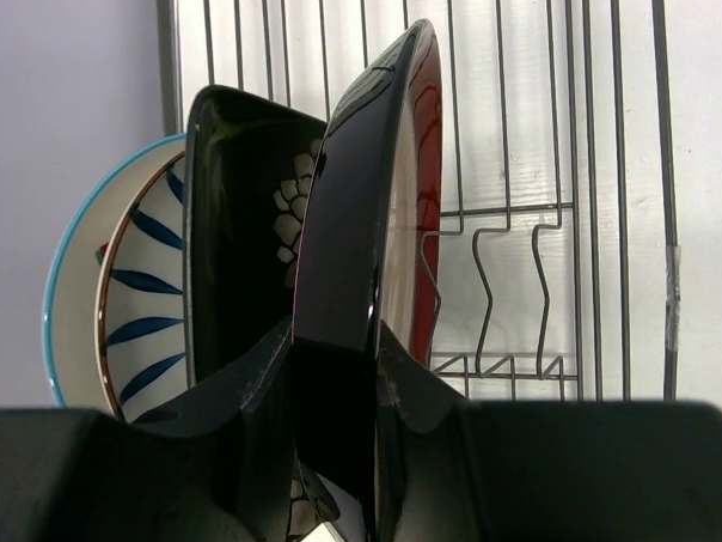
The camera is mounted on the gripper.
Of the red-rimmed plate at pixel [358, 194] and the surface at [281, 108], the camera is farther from the surface at [281, 108].
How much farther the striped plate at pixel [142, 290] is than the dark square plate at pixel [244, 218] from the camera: 29 mm.
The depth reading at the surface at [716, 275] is 288 mm.
